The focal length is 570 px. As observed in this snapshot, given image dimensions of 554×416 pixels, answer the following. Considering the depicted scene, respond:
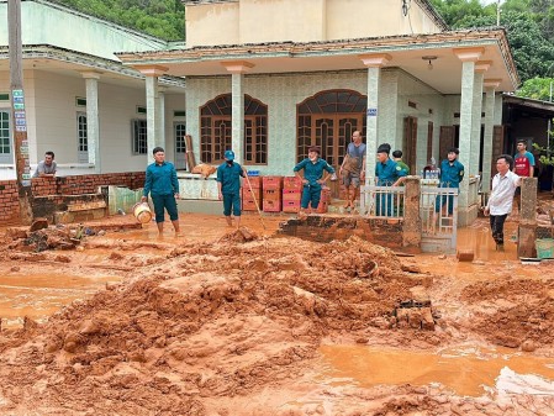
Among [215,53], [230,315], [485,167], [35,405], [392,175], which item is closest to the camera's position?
[35,405]

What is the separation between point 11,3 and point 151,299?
761 centimetres

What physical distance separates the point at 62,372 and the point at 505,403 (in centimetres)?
305

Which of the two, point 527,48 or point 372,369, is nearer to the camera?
point 372,369

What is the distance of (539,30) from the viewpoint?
3442 centimetres

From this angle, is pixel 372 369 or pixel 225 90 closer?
pixel 372 369

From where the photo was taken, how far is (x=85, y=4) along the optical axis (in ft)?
98.3

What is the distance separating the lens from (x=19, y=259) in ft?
27.5

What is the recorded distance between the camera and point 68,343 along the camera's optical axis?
4466mm

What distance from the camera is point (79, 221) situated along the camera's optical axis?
40.5 feet

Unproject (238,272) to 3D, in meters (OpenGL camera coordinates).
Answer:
(-0.40, -0.66, -5.89)

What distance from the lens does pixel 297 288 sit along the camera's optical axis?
553 cm

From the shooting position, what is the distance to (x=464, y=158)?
37.7ft

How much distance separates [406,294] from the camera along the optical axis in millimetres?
5789

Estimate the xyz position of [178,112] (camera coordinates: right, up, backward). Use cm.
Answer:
(-366, 352, -2111)

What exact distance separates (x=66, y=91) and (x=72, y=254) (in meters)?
9.06

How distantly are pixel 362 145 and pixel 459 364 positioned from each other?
8.50 m

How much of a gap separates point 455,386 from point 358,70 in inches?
426

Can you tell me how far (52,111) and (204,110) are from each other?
14.0 ft

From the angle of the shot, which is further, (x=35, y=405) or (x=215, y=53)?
(x=215, y=53)

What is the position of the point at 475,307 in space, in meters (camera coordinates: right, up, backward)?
(1.95, -0.98, -5.57)

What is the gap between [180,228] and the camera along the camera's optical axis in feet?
38.0

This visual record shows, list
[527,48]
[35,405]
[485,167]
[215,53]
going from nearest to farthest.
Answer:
[35,405] → [215,53] → [485,167] → [527,48]
